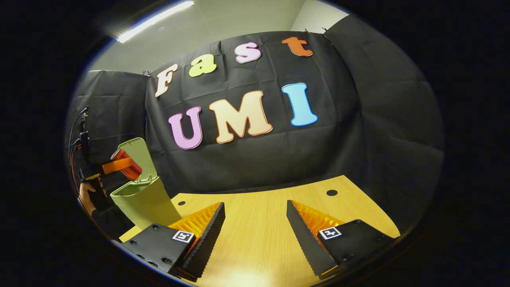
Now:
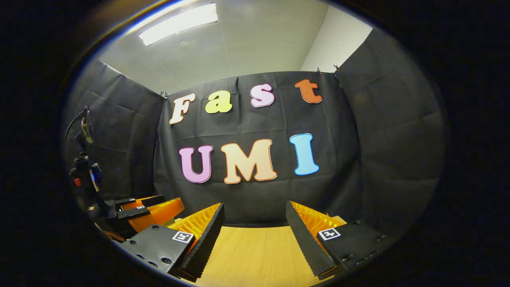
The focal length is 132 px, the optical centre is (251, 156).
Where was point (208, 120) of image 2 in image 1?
[193, 83]
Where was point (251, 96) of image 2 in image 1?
[236, 54]
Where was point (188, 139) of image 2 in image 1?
[175, 105]
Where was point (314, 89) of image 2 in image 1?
[303, 44]
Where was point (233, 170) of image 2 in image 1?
[224, 127]
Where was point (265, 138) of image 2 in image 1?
[255, 90]
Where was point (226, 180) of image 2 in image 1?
[218, 139]
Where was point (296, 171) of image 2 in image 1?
[293, 122]
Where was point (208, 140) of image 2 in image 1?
[195, 101]
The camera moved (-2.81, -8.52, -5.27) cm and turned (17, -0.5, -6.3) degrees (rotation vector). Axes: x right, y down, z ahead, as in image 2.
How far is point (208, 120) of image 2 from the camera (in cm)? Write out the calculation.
In image 1: (193, 83)
Lens distortion: too large to triangulate
Estimated depth ≈ 105.4 cm
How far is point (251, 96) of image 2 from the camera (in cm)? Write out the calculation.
In image 1: (236, 54)
Lens distortion: too large to triangulate
Estimated depth ≈ 102.0 cm
